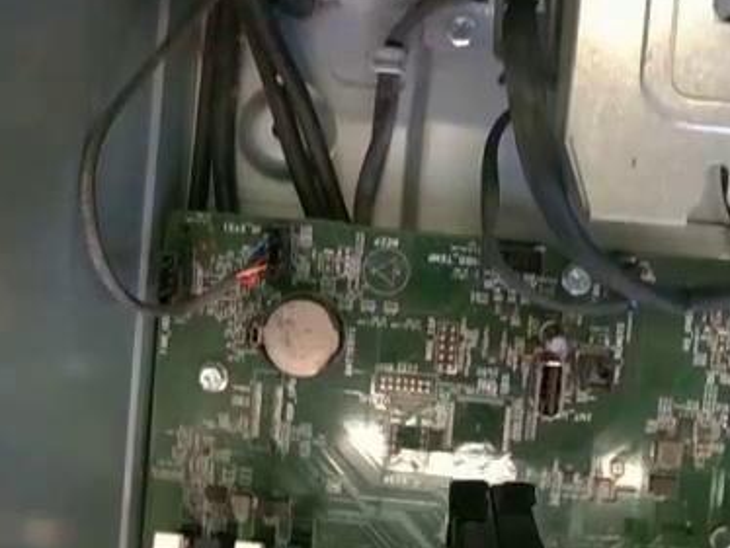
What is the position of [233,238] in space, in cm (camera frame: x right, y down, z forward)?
(-3.5, -1.0, 21.1)

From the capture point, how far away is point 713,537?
0.667 ft

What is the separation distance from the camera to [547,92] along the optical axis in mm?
131

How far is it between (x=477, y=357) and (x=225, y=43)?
11.2cm

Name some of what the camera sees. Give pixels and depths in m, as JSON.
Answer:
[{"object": "motherboard", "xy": [473, 402], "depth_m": 0.208}]

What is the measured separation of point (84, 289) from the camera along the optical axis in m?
0.18

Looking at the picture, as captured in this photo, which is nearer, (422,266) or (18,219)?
(18,219)

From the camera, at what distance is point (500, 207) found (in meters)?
0.21

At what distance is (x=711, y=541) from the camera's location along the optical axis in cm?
20.3

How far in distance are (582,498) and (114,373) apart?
0.411 feet

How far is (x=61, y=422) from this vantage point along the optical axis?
178 millimetres

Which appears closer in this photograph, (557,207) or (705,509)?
(557,207)

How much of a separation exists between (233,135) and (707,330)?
0.465 feet

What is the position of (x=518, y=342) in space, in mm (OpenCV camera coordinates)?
(41, 18, 205)

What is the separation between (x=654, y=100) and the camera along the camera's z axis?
0.12 metres

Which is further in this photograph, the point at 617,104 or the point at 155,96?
the point at 155,96

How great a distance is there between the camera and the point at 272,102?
8.45 inches

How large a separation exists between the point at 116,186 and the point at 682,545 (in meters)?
0.17
